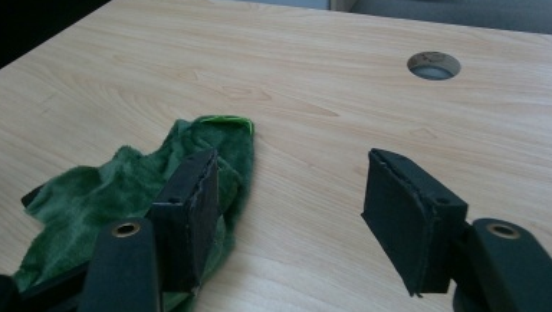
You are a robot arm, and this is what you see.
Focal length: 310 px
Find the depth of pixel 153,105. Answer in inches. Answer: roughly 13.3 in
For pixel 381,183 and pixel 262,19, which is farther from the camera? Answer: pixel 262,19
Does pixel 526,111 sit beyond the 5.5 in mark from the camera? Reply YES or NO. Answer: YES
